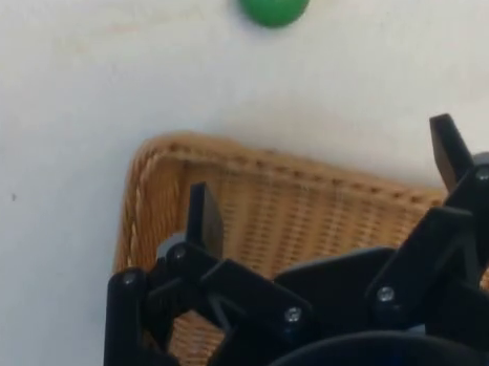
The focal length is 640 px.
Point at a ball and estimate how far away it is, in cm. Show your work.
Position in the image: (274, 2)
Edges: (240, 7), (305, 7)
Size in pixels = 305 − 240 = 65 px
Real size ≈ 3.7 cm
Distance = focal length × real size / size in pixels = 640 × 3.7 / 65 = 36.4 cm
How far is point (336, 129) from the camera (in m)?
0.430
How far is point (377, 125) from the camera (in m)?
0.427
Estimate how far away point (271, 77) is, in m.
0.414
